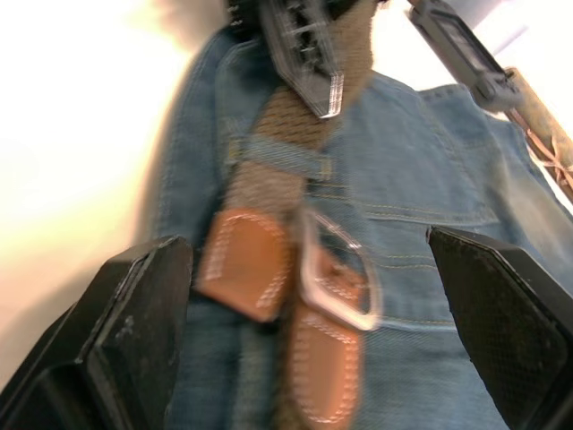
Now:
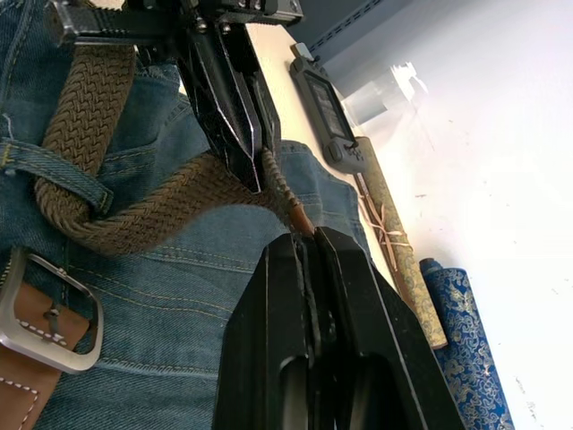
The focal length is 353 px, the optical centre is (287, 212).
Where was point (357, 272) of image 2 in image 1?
on the gripper
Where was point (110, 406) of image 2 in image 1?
[393, 362]
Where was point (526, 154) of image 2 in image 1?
out of view
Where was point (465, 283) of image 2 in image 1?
out of view
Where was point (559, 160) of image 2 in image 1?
out of view
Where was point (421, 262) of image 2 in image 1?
out of view
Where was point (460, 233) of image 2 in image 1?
out of view
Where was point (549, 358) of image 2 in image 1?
out of view
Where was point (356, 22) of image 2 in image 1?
out of view
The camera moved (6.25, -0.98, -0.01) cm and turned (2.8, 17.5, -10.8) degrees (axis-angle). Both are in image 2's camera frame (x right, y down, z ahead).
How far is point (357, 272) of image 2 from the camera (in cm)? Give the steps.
Match in image 1: it moves with the camera, so can't triangulate
Estimated depth ≈ 6.9 cm
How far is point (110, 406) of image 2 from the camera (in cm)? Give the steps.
Match in image 1: (393, 362)
Lens distortion: small
With the camera's turn undone = (393, 362) rotated by (-2.8, -17.5, 10.8) degrees = (253, 385)
Disparity in x = 253 − 110 = 143 px
Pixels from centre = 253 − 287 = -34 px
Depth = (focal length × move right − pixels from centre × move ahead) / disparity = (353 × 6.25 − (-34) × (-0.01)) / 143 = (2206.25 − 0.34) / 143 = 2205.91 / 143 = 15.4 cm
